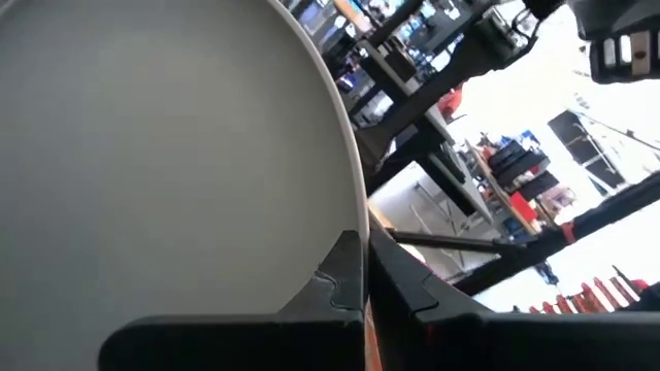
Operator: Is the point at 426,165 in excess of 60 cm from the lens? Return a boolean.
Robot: true
